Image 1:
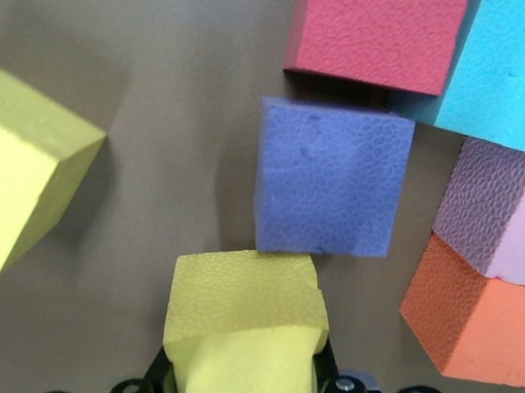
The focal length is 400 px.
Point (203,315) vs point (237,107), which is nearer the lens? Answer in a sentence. Depth-wise, of point (203,315) and point (237,107), the nearer is point (203,315).
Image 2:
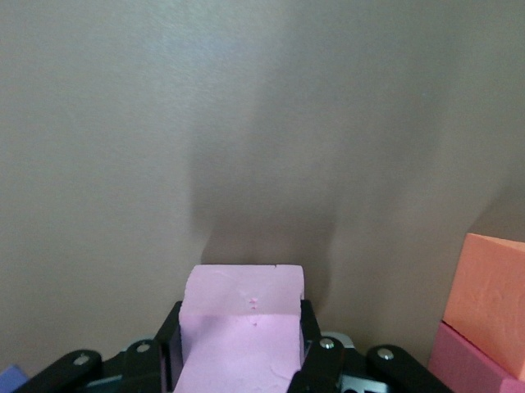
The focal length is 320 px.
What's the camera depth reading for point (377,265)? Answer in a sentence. Point (377,265) sits 20.4 cm from the camera.
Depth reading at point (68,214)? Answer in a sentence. The camera's distance to point (68,214) comes out to 18.8 cm.
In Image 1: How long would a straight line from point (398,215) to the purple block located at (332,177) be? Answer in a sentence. distance from point (398,215) to the purple block located at (332,177) is roughly 9.5 cm
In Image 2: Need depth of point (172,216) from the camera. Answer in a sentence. The depth at point (172,216) is 19.1 cm.
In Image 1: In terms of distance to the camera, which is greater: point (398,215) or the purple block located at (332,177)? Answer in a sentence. Out of point (398,215) and the purple block located at (332,177), the one further from the camera is point (398,215).
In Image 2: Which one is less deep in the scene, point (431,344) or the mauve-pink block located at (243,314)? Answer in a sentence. Point (431,344) and the mauve-pink block located at (243,314) differ in depth, and the closer of them is the mauve-pink block located at (243,314).
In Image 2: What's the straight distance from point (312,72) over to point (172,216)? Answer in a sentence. A string stretched from point (312,72) to point (172,216) would measure 11.9 cm.
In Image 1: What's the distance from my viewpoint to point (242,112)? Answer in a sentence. Seen from the camera, point (242,112) lies at a depth of 21.1 cm.
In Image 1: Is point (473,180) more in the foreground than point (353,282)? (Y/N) Y
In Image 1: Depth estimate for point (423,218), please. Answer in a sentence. Point (423,218) is at a depth of 23.6 cm.
